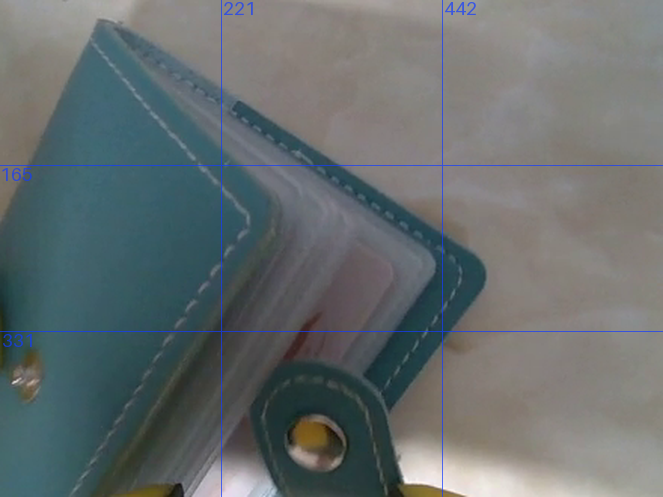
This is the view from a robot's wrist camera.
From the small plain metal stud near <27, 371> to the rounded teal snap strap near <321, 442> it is 5.2 cm.
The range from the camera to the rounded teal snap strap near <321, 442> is 9.6 cm.
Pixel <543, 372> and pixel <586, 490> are 2.5 cm apart.
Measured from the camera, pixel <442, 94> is 11.4 cm away.
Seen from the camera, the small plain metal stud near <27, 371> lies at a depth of 9.8 cm.
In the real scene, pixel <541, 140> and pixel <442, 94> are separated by 2.0 cm, point to point.
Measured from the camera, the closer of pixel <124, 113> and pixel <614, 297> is pixel <124, 113>.
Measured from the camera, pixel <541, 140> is 11.2 cm away.
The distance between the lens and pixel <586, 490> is 11.5 cm.
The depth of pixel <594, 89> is 11.0 cm.
